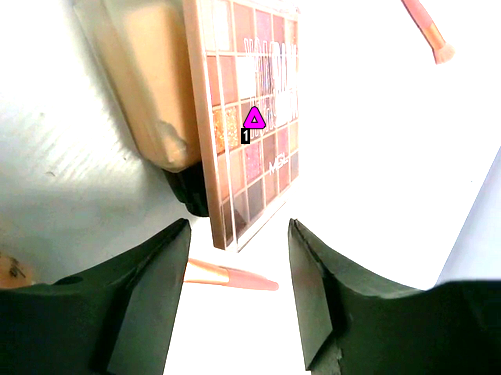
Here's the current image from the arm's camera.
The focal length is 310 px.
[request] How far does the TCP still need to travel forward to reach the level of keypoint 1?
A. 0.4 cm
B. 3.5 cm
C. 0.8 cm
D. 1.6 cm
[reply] B. 3.5 cm
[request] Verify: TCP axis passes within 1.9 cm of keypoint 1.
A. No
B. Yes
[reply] A. No
